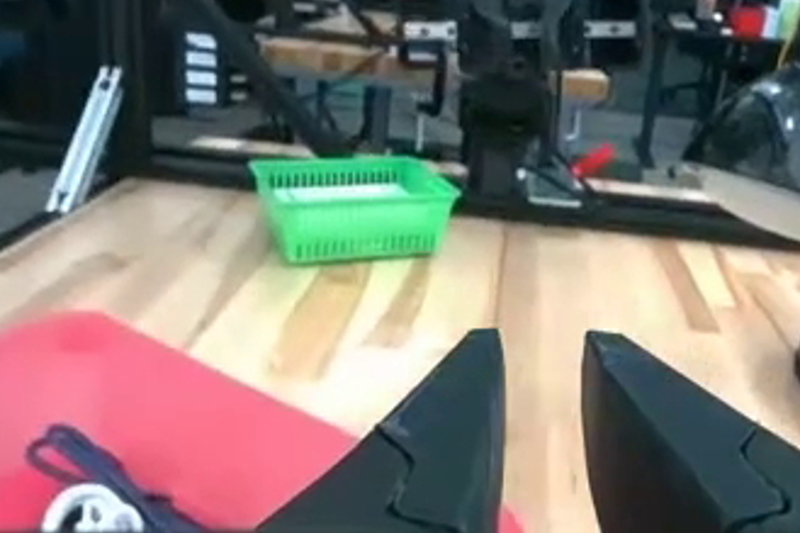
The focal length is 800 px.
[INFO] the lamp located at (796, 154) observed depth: 420mm.
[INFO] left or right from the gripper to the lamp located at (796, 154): Right.
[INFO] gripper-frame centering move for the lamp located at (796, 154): 156mm right / 52mm down.
